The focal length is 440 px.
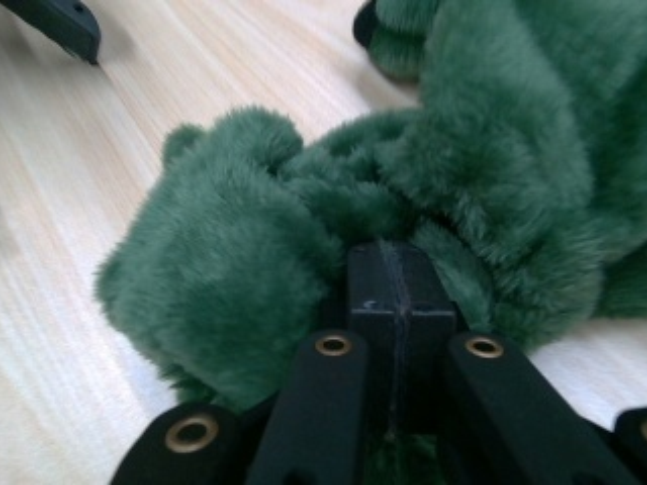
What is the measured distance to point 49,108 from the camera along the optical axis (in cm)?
17.5

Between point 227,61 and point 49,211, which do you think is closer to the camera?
point 49,211

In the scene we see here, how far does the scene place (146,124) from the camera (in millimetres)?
165

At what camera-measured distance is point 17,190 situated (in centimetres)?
15.9

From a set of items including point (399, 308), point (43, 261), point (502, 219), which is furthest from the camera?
point (43, 261)

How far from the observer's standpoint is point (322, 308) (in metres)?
0.08

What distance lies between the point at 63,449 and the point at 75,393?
0.047 feet

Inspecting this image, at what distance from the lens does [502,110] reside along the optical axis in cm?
9.2

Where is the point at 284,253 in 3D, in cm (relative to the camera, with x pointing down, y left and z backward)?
(0.2, 0.9, -10.0)

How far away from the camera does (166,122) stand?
0.539 feet

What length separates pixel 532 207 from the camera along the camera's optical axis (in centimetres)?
9.1

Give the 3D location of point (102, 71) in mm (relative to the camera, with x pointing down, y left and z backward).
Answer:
(-69, 90, -181)

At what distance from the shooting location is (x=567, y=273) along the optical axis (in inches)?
3.66

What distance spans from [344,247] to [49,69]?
167 mm

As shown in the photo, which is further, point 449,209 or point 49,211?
point 49,211

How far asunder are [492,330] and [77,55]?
18.7 centimetres

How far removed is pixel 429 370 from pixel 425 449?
17mm
